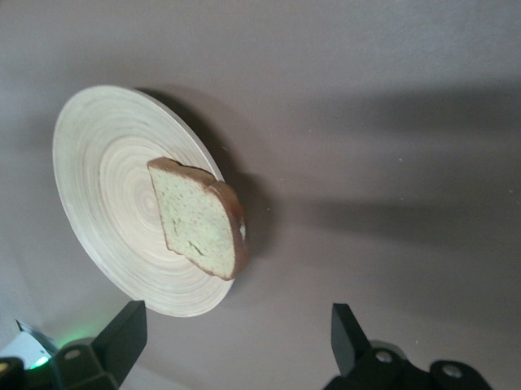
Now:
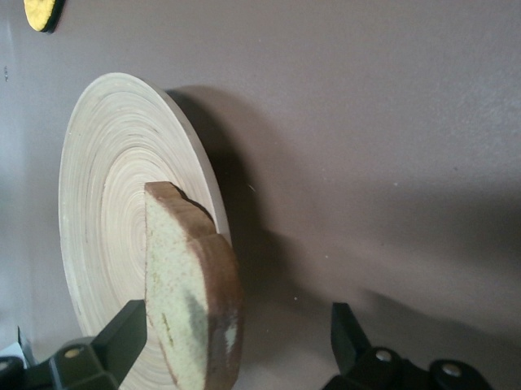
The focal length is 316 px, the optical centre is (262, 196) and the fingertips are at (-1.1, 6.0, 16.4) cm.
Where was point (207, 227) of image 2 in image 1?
[210, 178]
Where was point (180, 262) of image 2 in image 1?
[200, 203]
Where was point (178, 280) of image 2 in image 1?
[200, 214]
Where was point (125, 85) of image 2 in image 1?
[108, 93]
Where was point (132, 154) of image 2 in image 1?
[122, 142]
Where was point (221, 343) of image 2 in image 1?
[239, 235]
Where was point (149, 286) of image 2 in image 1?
[168, 230]
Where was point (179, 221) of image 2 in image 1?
[193, 179]
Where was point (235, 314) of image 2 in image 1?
[242, 219]
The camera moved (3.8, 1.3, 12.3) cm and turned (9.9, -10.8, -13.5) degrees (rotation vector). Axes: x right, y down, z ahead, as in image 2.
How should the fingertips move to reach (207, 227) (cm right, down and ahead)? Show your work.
Match in image 1: (210, 178)
Lens distortion: small
Without the rotation = (210, 178) rotated by (-9.9, 10.8, 13.5) degrees = (269, 228)
Shift in x = 269 − 207 = 62 px
Pixels from centre = 269 − 262 = 7 px
Depth = (focal length × move right − pixels from centre × move ahead) / shift = (316 × 3.8 − 7 × 12.3) / 62 = (1200.8 − 86.1) / 62 = 1114.7 / 62 = 18.0 cm
Right of the camera = (x − centre x) × depth / focal length = (207 − 262) × 18.0 / 316 = -3.1 cm
Down from the camera = (y − centre y) × depth / focal length = (227 − 196) × 18.0 / 316 = 1.8 cm
Offset = (right, down, depth) − fingertips = (-3.1, 1.8, 18.0) − (-1.1, 6.0, 16.4) = (-2.0, -4.2, 1.6) cm
Between the fingers? no
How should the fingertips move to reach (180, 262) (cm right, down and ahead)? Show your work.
Match in image 1: (200, 203)
Lens distortion: small
Without the rotation = (200, 203) rotated by (-9.9, 10.8, 13.5) degrees = (253, 250)
Shift in x = 253 − 180 = 73 px
Pixels from centre = 253 − 262 = -9 px
Depth = (focal length × move right − pixels from centre × move ahead) / shift = (316 × 3.8 − (-9) × 12.3) / 73 = (1200.8 − (-110.7)) / 73 = 1311.5 / 73 = 18.0 cm
Right of the camera = (x − centre x) × depth / focal length = (180 − 262) × 18.0 / 316 = -4.7 cm
Down from the camera = (y − centre y) × depth / focal length = (262 − 196) × 18.0 / 316 = 3.8 cm
Offset = (right, down, depth) − fingertips = (-4.7, 3.8, 18.0) − (-1.1, 6.0, 16.4) = (-3.6, -2.2, 1.6) cm
Between the fingers? no
